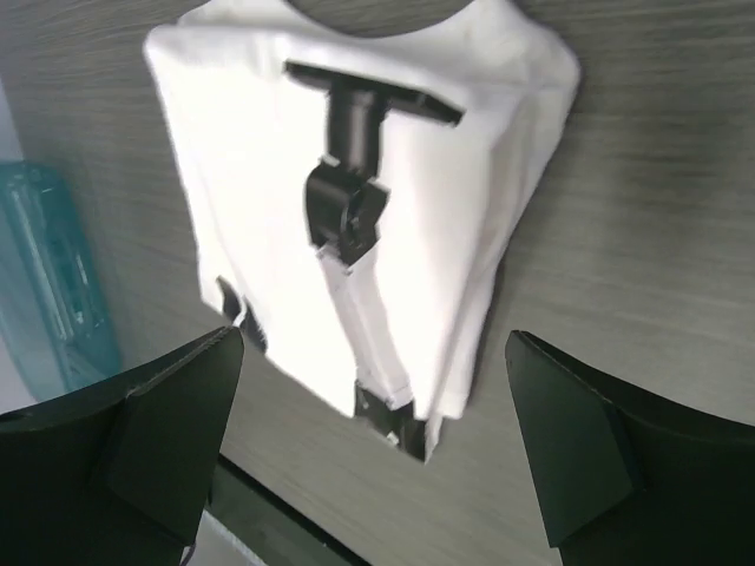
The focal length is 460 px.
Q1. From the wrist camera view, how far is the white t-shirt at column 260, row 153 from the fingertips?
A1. Approx. 16.1 cm

